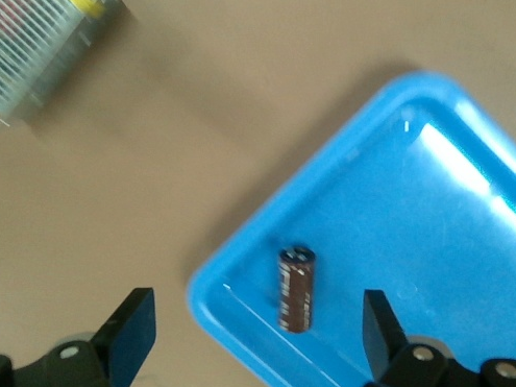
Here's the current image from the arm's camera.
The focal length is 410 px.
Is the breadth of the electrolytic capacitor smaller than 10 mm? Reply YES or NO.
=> NO
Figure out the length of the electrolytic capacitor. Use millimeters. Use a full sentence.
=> The maximum extent of the electrolytic capacitor is roughly 65 mm.
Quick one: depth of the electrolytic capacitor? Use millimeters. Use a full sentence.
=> The electrolytic capacitor appears at a camera distance of 299 mm.
